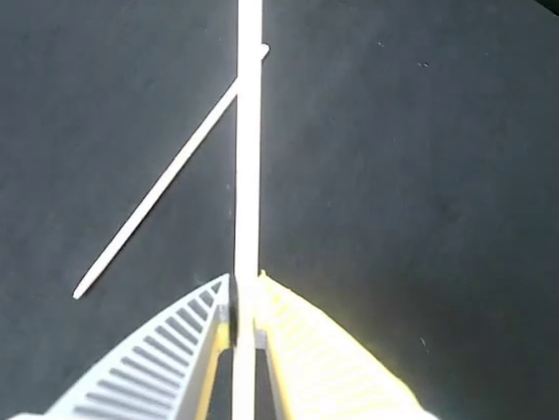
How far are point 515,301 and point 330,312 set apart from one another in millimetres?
111

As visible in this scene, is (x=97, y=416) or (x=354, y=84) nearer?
(x=97, y=416)

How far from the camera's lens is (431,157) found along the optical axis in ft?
0.95

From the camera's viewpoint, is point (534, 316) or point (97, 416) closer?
point (97, 416)

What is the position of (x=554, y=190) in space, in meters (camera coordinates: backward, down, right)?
(-0.291, -0.012, 0.170)

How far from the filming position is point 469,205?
0.28 metres

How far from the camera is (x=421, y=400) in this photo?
0.26 m

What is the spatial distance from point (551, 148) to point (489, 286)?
97mm

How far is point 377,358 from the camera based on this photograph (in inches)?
10.50

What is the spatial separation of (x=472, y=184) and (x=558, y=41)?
0.379 ft

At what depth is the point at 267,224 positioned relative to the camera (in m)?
0.27

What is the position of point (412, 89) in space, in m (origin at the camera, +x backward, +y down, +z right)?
(-0.295, -0.076, 0.084)

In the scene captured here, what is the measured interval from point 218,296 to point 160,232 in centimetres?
15.5

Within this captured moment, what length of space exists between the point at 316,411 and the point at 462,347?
216 millimetres

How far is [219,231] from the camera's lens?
0.27 meters

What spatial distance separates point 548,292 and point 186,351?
257 mm

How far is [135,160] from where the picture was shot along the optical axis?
0.896 ft

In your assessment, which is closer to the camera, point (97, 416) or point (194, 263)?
point (97, 416)

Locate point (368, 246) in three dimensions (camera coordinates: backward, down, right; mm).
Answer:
(-276, 22, 53)

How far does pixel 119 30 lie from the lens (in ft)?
0.94

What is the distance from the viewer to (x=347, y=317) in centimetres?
26.8
